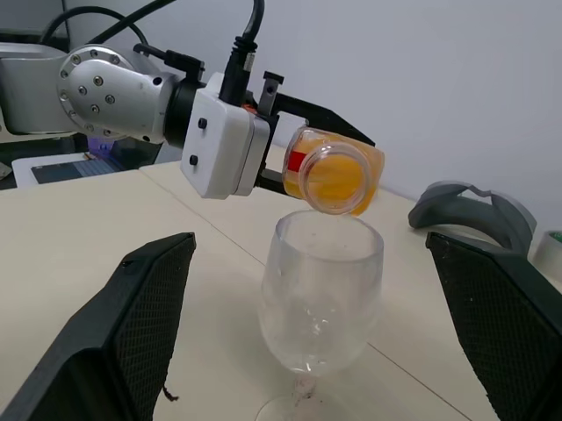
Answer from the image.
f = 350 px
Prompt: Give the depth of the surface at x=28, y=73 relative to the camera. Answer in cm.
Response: It's roughly 20.4 cm from the lens.

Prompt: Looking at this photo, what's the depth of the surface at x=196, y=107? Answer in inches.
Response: About 7.0 in.

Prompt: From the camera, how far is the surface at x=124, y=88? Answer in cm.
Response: The surface at x=124, y=88 sits about 20.2 cm away.

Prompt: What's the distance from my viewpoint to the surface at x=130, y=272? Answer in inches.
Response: Maybe 2.8 in.

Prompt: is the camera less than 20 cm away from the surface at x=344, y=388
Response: no

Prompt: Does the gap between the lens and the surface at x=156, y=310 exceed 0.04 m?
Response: yes

